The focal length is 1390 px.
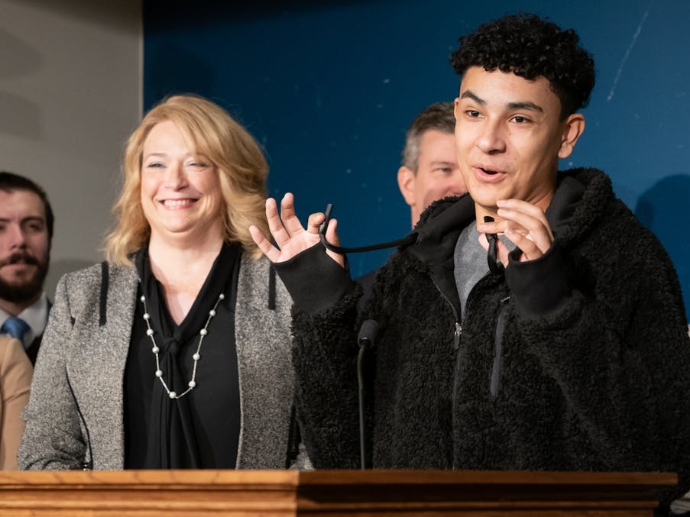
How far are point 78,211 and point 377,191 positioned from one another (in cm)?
129

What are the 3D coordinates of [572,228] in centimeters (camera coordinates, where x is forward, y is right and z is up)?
(191, 31, 4)

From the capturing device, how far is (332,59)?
5201 mm

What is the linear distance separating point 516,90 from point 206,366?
88cm

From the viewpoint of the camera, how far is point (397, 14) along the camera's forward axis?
503cm

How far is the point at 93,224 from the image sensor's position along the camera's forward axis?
5.56 meters

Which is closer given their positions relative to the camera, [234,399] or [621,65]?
[234,399]

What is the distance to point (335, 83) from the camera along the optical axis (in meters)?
5.17

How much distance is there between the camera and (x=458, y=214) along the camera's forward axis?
2.10 meters

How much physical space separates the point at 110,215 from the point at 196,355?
307 centimetres

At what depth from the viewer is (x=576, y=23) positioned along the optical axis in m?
4.56

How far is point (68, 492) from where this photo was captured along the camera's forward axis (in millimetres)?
1408

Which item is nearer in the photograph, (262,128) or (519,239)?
(519,239)

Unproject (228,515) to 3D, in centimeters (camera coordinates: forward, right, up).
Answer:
(132, -11, -24)

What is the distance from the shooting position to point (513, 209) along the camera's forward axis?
178cm

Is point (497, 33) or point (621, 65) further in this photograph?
point (621, 65)

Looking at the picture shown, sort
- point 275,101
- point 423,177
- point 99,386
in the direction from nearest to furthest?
point 99,386, point 423,177, point 275,101

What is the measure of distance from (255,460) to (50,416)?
0.40 m

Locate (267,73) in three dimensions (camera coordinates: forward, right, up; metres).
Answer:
(5.39, -0.30, 0.71)

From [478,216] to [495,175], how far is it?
64 mm

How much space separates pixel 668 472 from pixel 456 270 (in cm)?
49

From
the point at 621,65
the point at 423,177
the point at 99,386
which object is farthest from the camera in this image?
the point at 621,65

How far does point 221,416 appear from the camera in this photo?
256cm
